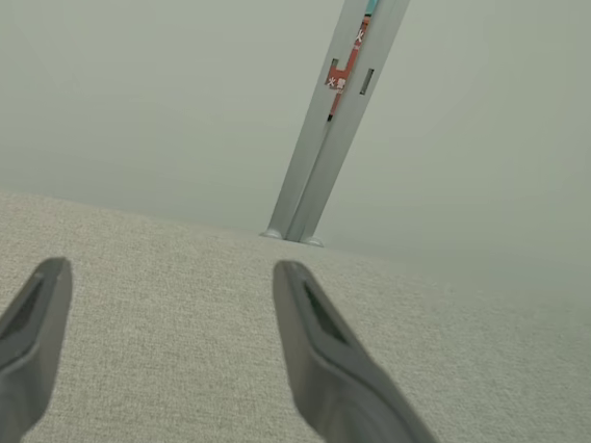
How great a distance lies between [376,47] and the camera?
2.377 ft

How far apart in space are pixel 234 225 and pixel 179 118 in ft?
0.620

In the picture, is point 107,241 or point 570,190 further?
point 570,190

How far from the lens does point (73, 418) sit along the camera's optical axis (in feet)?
0.720

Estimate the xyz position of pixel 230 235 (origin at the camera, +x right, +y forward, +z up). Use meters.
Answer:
(-0.057, 0.460, -0.012)

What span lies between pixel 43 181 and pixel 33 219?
0.368 m

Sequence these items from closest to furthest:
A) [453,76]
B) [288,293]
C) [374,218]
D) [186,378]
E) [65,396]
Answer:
[288,293] < [65,396] < [186,378] < [453,76] < [374,218]

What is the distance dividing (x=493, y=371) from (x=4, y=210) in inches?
15.02

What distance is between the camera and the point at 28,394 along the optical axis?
0.227ft

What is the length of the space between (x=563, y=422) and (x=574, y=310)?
223 mm

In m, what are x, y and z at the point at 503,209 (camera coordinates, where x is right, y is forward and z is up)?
(0.307, 0.882, 0.017)

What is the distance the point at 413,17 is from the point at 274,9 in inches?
7.08

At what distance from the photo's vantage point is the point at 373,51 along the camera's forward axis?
72.6 cm

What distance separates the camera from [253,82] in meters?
0.705

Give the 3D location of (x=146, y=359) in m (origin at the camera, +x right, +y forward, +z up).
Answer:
(-0.081, 0.271, -0.077)

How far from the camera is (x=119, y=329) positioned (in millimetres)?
285

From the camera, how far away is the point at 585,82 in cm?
81.3

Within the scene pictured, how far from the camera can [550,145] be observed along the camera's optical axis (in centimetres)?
84.6

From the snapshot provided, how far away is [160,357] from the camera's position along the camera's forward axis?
10.89 inches

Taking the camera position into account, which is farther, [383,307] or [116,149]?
[116,149]

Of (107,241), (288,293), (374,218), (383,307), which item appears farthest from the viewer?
(374,218)

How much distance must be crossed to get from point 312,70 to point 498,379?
47.3 cm

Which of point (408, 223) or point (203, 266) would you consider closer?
point (203, 266)
